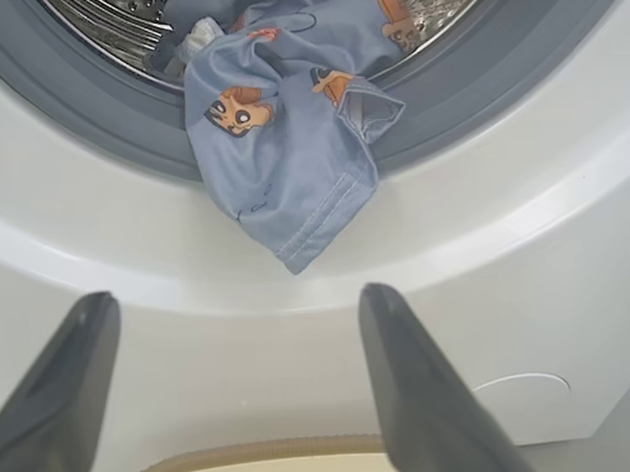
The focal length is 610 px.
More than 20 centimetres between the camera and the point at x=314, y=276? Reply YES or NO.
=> YES.
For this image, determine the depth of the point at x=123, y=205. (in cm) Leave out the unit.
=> 32.4
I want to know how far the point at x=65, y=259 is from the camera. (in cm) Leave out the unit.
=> 33.1
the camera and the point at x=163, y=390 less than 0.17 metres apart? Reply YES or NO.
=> NO.
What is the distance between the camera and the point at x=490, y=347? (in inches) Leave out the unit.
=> 17.3
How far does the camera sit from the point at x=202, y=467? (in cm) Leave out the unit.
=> 38.7
